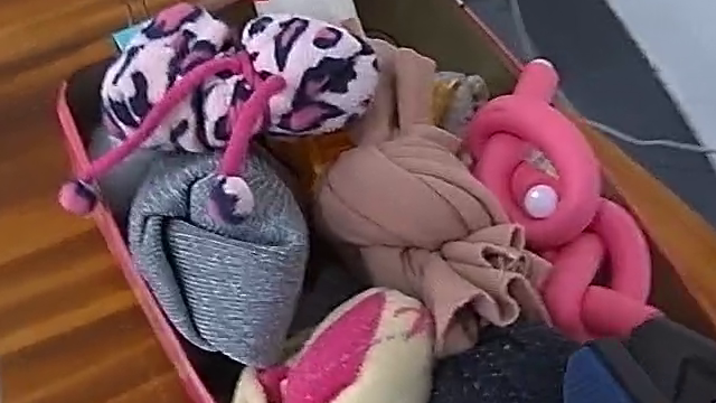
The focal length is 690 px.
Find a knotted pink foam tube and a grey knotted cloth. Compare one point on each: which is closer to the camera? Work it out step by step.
Knotted pink foam tube: at (589, 236), depth ≈ 22.7 cm
Grey knotted cloth: at (222, 277), depth ≈ 18.1 cm
Comparison: 18.1 < 22.7
Closer: grey knotted cloth
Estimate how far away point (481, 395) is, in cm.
16.6
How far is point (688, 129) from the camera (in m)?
1.080
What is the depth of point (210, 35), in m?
0.218
